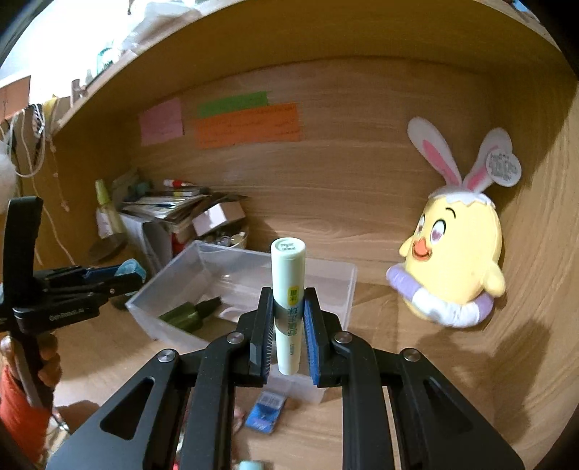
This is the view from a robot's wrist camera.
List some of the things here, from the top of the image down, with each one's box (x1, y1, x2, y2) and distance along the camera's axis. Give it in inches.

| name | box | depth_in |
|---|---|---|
| green paper note | [197, 91, 268, 118] | 12.7 |
| pink paper note | [139, 98, 183, 146] | 15.1 |
| orange paper note | [194, 103, 301, 149] | 12.8 |
| yellow plush toy | [386, 118, 521, 328] | 7.7 |
| red marker | [163, 179, 195, 188] | 17.3 |
| clear bottle | [95, 180, 126, 234] | 12.3 |
| white small box | [192, 201, 245, 237] | 14.4 |
| clear plastic bin | [127, 241, 357, 403] | 14.5 |
| dark green bottle | [159, 297, 221, 333] | 10.1 |
| blue small box | [245, 390, 286, 434] | 6.9 |

